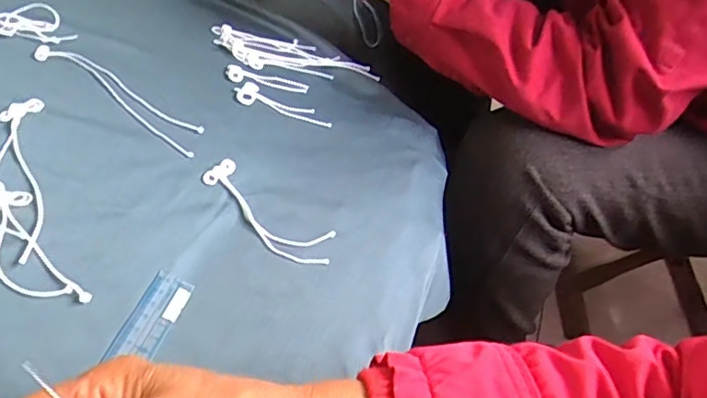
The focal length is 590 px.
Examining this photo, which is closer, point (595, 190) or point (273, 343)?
point (273, 343)

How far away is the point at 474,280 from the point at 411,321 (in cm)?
22.6

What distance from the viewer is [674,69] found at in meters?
0.498

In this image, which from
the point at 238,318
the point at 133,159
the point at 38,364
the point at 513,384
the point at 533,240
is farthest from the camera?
the point at 533,240

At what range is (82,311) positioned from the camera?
37.4 cm

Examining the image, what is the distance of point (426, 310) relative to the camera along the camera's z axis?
564 mm

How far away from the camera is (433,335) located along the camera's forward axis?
745 mm

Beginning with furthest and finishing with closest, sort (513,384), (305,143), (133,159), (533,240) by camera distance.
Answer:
(533,240), (305,143), (133,159), (513,384)

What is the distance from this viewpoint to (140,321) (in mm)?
381

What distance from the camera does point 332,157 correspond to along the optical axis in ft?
1.671

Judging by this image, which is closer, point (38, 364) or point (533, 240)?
point (38, 364)

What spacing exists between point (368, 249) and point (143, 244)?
0.539 feet

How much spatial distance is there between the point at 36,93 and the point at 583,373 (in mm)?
481

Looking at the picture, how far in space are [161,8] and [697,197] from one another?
61.1cm

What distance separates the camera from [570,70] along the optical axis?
0.512 m

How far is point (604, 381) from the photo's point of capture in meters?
0.295

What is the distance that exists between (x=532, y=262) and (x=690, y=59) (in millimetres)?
233

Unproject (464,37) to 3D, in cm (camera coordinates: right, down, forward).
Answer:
(10.1, -14.7, 53.1)

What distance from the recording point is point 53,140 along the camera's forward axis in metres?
0.473

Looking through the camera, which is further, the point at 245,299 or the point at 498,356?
the point at 245,299

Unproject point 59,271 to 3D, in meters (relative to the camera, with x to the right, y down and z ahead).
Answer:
(-0.197, 0.048, 0.391)

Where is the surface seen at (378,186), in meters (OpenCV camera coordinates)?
(0.021, -0.010, 0.491)

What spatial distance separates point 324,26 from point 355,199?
11.85 inches
